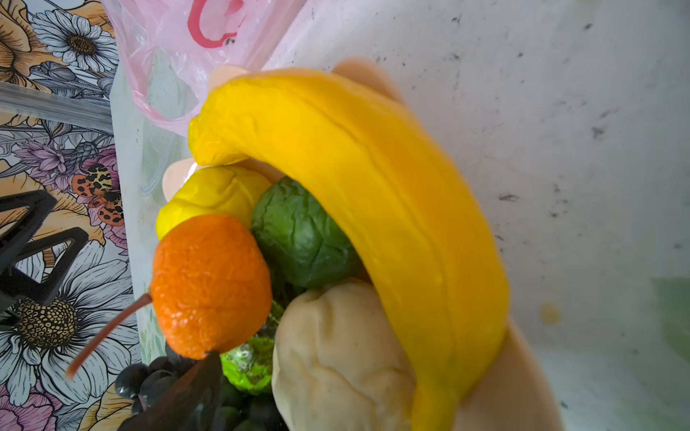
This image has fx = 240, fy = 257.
When you look at this photo, can you tell me which of the two, the surface at [167, 47] or the surface at [125, 361], is positioned farther away from the camera that took it? Return JSON.
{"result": "surface at [125, 361]"}
When you look at this photo, can you tell me which of the two, the surface at [372, 30] or the surface at [553, 356], is positioned farther away from the camera that took it? Return JSON.
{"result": "surface at [372, 30]"}
Give an estimate of the distance between the surface at [553, 356] and the surface at [125, 361]. Report lengths in metres. Return JSON.
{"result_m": 0.779}
